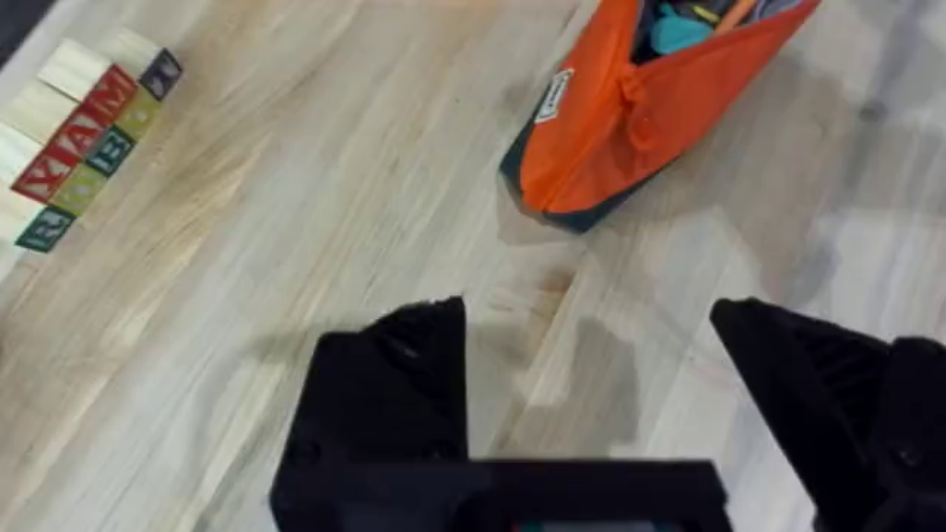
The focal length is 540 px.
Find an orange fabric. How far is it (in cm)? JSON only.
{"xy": [639, 113], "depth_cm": 30.1}
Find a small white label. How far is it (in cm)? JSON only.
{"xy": [559, 82], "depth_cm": 35.3}
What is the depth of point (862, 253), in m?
0.393
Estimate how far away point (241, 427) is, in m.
0.334
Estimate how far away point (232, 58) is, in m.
0.378
